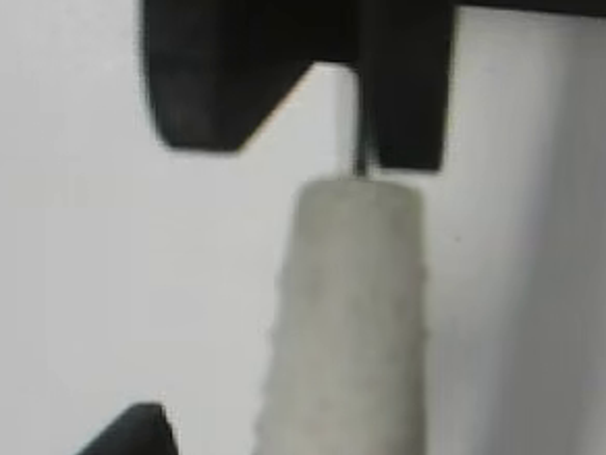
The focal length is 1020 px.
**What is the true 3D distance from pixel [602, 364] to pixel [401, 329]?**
129 mm.

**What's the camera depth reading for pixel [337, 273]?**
76 mm.

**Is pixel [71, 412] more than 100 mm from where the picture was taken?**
Yes.

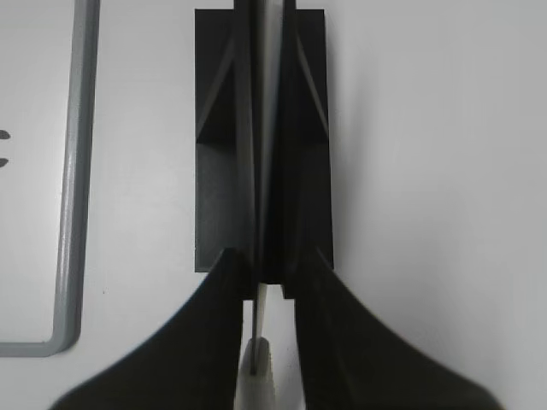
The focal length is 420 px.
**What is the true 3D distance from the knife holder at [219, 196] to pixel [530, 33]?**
216 mm.

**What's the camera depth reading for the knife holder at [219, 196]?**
225 mm.

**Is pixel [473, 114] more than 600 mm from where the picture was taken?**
No.

